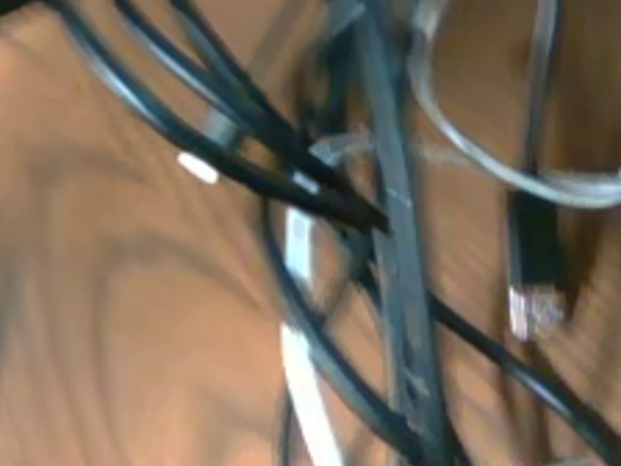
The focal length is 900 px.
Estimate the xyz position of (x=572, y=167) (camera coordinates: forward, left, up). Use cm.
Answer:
(25.3, -7.5, 1.9)

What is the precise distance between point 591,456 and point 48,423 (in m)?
0.221

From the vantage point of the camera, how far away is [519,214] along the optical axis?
237mm

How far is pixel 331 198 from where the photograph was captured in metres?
0.173

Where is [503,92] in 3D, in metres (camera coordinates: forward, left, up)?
(0.282, -0.061, 0.044)

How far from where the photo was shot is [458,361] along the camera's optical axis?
0.812 feet

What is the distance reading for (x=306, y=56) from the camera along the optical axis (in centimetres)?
35.7

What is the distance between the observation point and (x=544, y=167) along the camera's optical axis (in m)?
0.259

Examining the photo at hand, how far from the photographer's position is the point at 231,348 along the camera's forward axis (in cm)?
30.6

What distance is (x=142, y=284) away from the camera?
0.356 meters

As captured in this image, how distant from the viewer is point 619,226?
0.769ft

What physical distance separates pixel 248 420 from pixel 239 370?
1.9 centimetres

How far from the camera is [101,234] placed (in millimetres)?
391

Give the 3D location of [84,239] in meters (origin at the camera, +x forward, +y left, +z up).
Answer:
(0.398, 0.097, -0.003)
